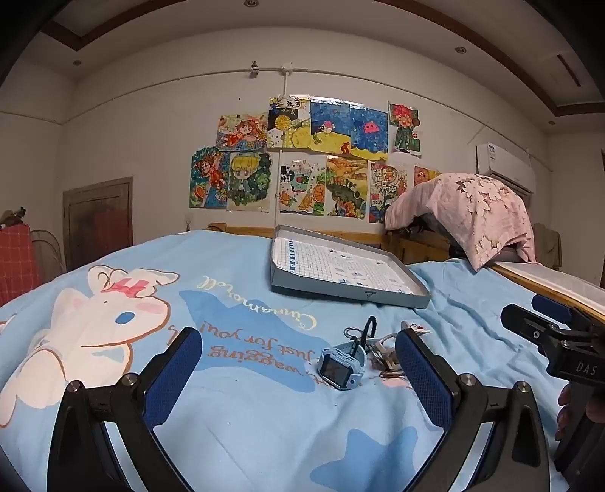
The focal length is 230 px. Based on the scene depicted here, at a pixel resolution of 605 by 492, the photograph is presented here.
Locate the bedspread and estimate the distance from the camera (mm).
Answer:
(246, 416), 150 mm

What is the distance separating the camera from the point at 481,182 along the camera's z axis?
660 mm

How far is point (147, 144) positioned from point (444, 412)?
1.748m

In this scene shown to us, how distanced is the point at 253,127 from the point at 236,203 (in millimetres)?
477

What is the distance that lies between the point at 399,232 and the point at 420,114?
89.2 cm

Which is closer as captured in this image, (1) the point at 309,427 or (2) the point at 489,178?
(1) the point at 309,427

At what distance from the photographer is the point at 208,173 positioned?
4.091ft

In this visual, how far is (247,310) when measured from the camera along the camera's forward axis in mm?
334

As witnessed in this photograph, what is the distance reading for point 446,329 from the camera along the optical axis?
0.331 metres

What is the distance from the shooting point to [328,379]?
0.239m

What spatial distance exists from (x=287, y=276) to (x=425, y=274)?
42.1cm

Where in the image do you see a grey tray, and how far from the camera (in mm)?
(340, 290), 412 mm

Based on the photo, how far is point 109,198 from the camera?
1.222 metres

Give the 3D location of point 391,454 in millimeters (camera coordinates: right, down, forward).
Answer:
(72, 150, 126)

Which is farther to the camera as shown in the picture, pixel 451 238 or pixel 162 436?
pixel 451 238

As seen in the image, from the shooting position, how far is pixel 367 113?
3.931 ft

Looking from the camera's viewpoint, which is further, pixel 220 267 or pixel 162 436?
pixel 220 267

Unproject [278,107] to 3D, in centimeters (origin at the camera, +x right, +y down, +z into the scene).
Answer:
(-12.3, -93.8, 117.1)

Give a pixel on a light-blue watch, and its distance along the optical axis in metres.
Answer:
[342,365], 0.231 metres

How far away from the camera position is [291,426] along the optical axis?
15.6 cm
